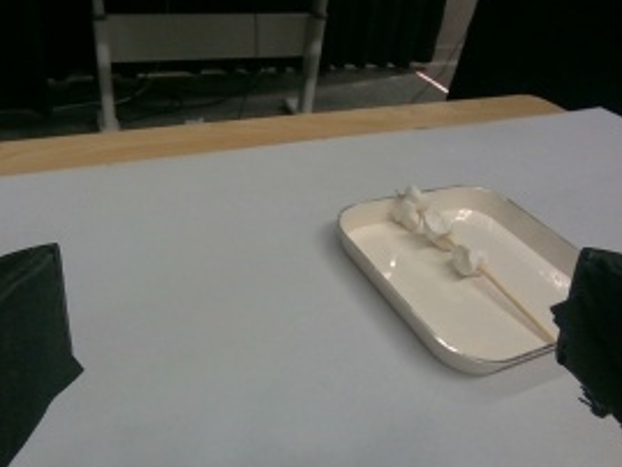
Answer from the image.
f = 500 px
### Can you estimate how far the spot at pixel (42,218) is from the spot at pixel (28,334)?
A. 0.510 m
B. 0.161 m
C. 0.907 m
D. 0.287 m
D

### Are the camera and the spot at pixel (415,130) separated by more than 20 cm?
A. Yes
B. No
A

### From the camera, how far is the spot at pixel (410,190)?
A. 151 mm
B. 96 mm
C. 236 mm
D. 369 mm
D

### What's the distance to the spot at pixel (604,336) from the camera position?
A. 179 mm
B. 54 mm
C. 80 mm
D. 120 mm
C

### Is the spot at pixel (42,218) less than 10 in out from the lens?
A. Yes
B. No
B

